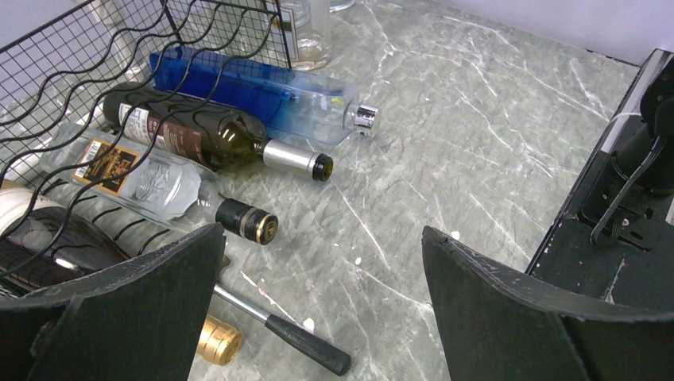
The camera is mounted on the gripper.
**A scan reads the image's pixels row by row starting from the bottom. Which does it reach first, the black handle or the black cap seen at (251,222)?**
the black handle

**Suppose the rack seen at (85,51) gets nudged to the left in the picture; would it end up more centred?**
no

